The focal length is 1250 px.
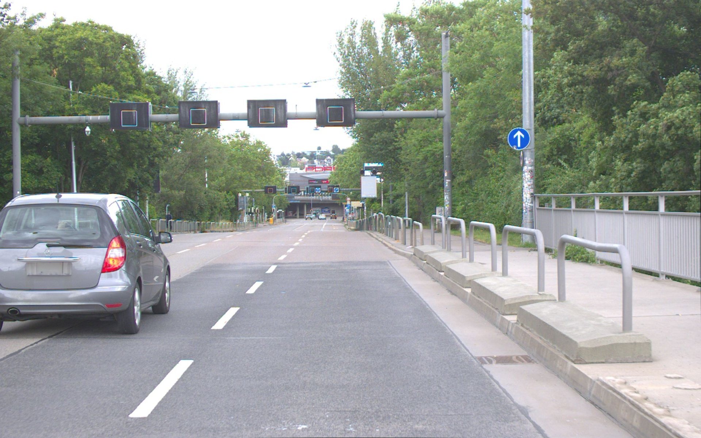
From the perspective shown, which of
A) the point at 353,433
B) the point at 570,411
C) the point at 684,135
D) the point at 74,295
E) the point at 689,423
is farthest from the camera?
the point at 684,135

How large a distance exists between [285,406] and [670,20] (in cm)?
2038

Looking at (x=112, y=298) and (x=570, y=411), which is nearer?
(x=570, y=411)

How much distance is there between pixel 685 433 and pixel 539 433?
1.19 meters

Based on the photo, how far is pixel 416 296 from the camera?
19.2m

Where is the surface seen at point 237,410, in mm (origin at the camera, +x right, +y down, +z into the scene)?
(-780, 1378, 8836)

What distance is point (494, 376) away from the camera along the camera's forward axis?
10620mm

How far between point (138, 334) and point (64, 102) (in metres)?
60.3

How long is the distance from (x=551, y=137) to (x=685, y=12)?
786 cm

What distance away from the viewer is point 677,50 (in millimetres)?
29189

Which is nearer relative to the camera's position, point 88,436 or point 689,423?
point 689,423

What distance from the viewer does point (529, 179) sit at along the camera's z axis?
1591 inches

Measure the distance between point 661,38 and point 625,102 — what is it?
1647 mm

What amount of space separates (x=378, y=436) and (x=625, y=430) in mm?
1598

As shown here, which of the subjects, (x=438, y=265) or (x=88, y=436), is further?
(x=438, y=265)

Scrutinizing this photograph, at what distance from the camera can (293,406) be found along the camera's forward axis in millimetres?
9024

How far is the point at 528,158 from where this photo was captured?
41.1 meters

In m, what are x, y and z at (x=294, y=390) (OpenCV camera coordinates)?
(-0.43, 1.37, 9.83)

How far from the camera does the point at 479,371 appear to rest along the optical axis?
35.8 feet

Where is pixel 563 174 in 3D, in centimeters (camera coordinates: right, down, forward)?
(610, -113, 3546)

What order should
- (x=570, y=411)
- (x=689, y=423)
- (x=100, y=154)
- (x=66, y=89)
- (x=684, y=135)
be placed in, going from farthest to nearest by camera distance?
1. (x=100, y=154)
2. (x=66, y=89)
3. (x=684, y=135)
4. (x=570, y=411)
5. (x=689, y=423)

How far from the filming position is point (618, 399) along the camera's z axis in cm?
852

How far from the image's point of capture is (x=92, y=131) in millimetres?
71394
